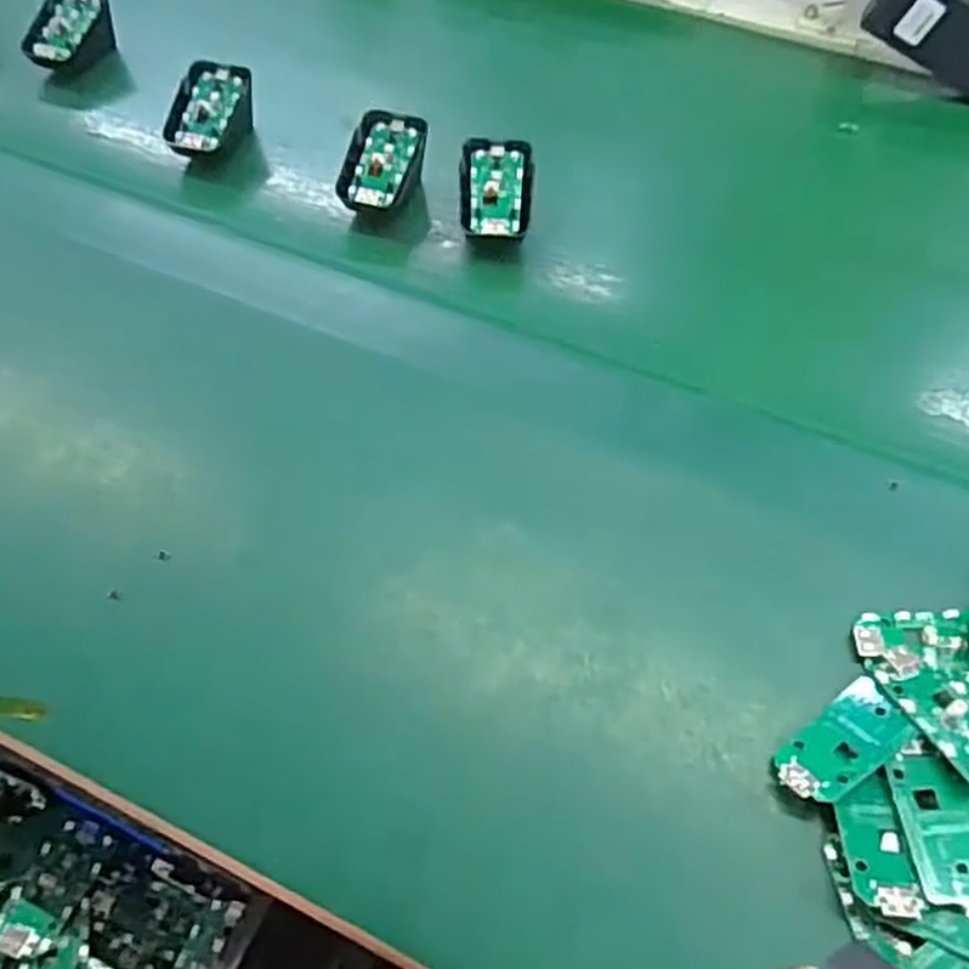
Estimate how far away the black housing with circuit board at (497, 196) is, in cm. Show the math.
Opposite edges: (497, 141), (497, 239)
Physical size ≈ 6.0 cm
Size in pixels = 239 − 141 = 98 px
Focal length ≈ 880 px
Distance = focal length × physical size / size in pixels = 880 × 6.0 / 98 = 53.9 cm
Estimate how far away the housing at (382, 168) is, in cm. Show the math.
Opposite edges: (388, 111), (362, 213)
Physical size ≈ 6.6 cm
Size in pixels = √((388 − 362)² + (213 − 111)²) = 105 px
Distance = focal length × physical size / size in pixels = 880 × 6.6 / 105 = 55.3 cm
